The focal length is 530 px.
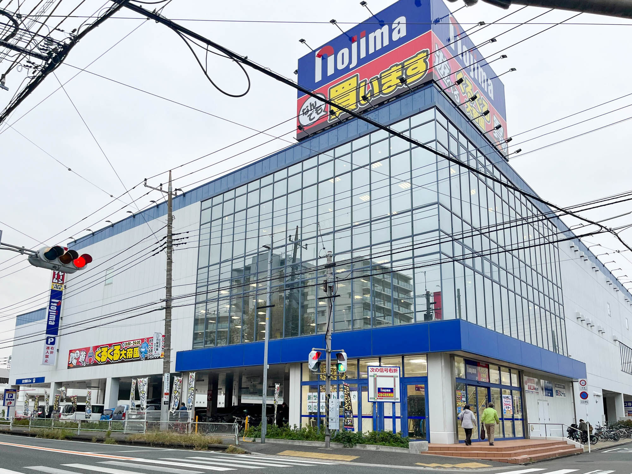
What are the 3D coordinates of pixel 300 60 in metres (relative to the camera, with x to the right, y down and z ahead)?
(-0.99, -11.70, 35.28)

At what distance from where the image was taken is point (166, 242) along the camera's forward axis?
2764cm

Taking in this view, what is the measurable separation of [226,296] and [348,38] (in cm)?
1774

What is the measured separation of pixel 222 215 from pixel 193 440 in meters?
18.1

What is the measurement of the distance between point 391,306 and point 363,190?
653cm

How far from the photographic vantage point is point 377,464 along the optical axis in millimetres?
16750

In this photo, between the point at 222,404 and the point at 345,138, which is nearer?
the point at 345,138

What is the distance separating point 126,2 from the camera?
23.3 ft

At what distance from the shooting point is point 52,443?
22797 millimetres

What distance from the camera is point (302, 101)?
111ft

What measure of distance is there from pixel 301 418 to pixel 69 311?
1230 inches

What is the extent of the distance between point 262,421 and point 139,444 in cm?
545

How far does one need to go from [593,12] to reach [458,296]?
21370 mm

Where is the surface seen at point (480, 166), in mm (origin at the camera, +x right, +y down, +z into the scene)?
(9402, -4027, 30547)

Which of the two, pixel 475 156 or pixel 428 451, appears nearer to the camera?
pixel 428 451

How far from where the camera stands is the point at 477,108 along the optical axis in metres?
32.7

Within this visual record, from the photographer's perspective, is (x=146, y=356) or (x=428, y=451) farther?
(x=146, y=356)

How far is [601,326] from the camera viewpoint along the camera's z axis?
4797 cm

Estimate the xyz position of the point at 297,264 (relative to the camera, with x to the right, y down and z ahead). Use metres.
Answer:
(-1.06, 1.55, 30.55)

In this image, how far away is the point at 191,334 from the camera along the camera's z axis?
3566 cm

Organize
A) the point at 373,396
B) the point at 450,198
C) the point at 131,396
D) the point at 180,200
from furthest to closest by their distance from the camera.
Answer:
the point at 180,200 > the point at 131,396 > the point at 450,198 > the point at 373,396

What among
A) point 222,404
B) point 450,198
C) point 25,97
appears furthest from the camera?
point 222,404

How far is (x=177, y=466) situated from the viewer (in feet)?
44.4
